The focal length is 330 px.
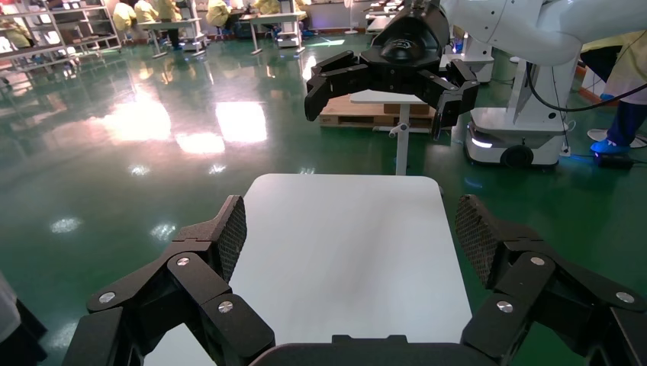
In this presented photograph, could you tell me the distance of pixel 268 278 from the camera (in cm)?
69.6

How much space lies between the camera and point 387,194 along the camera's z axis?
3.173 ft

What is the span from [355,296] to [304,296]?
104 mm

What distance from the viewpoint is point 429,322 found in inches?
24.40

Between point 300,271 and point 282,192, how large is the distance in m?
0.303

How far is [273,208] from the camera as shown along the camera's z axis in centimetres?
89.6

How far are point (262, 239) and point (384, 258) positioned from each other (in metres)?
0.287

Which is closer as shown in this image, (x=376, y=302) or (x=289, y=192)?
(x=376, y=302)

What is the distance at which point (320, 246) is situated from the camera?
78.0 cm

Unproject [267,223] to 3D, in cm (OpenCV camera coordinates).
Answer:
(-14.5, 9.2, 84.6)

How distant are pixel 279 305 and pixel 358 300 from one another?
0.154 m

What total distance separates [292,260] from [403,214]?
1.097ft

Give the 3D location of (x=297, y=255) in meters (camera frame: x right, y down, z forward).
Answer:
(-0.062, 0.155, 0.755)

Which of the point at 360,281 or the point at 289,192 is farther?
the point at 289,192

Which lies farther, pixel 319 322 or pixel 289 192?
pixel 289 192

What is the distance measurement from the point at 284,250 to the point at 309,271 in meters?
0.085

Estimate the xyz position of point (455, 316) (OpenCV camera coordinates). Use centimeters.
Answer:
(25.0, 24.7, 62.8)

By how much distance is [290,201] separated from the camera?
0.925 m

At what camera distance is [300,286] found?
0.682 metres

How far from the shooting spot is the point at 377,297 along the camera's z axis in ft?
2.173

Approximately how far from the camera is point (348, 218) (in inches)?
34.49
